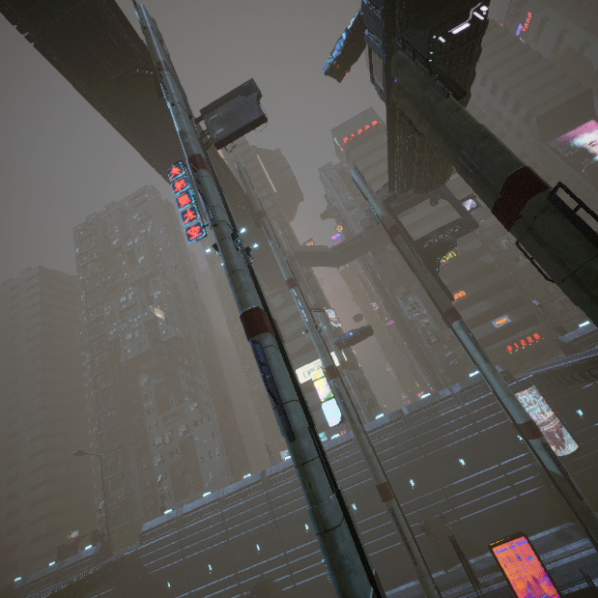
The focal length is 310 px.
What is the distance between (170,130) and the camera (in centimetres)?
2656

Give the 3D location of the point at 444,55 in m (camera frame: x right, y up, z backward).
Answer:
(7.32, 12.22, -15.55)

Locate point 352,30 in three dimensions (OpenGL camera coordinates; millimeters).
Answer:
(3401, 17205, -19867)

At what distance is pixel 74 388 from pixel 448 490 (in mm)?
82851

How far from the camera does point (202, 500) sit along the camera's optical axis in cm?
3788

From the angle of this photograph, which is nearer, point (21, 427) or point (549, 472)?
point (549, 472)

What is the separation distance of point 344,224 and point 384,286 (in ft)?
46.4

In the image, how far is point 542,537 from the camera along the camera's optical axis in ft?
89.0

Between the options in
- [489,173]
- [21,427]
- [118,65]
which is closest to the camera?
[489,173]

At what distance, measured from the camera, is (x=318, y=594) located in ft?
102

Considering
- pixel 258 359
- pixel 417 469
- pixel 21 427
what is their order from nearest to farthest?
pixel 258 359 < pixel 417 469 < pixel 21 427

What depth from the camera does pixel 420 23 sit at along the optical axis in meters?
14.7

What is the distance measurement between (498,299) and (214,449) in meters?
51.1

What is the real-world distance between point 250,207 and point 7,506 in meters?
77.6

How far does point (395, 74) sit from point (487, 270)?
1595 inches

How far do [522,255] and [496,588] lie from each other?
4298 centimetres

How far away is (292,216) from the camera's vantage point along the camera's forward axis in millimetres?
76404

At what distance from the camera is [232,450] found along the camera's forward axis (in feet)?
191

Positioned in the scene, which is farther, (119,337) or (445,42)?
(119,337)

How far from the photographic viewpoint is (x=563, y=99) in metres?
50.3

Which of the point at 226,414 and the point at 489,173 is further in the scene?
the point at 226,414

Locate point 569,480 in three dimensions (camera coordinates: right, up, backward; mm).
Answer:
(16582, -11129, -18881)

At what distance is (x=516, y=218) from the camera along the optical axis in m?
11.1
